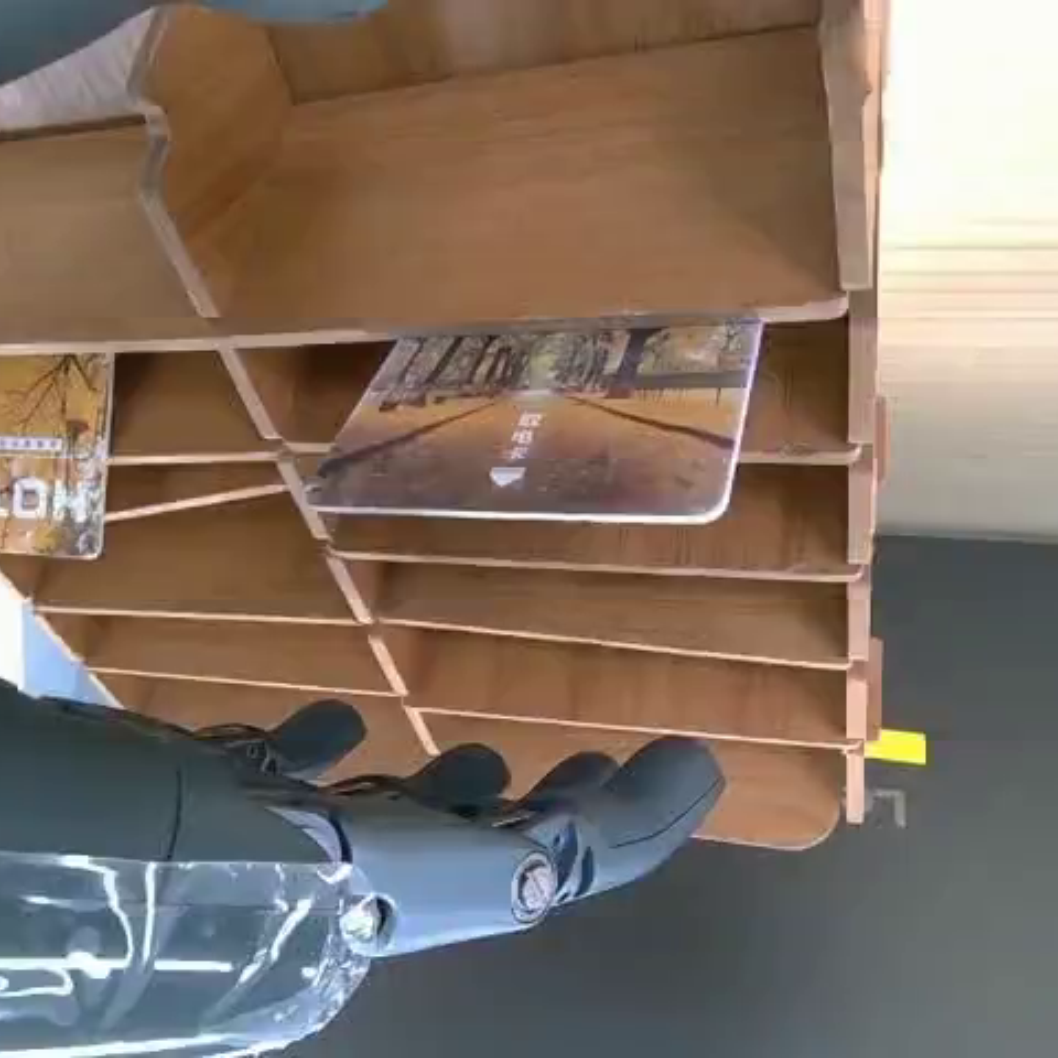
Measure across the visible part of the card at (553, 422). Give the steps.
Physical span ≈ 5.3 cm
Edges: (347, 422), (743, 422)
Apparent span = 743 - 347 = 396 px
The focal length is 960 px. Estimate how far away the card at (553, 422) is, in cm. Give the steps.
Depth = focal length * physical span / apparent span = 960 * 5.3 / 396 = 12.8 cm
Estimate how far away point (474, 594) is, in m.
0.199
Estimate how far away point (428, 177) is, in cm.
15.5
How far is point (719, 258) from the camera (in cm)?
12.9
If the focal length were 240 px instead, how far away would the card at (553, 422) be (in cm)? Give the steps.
Depth = focal length * physical span / apparent span = 240 * 5.3 / 396 = 3.2 cm
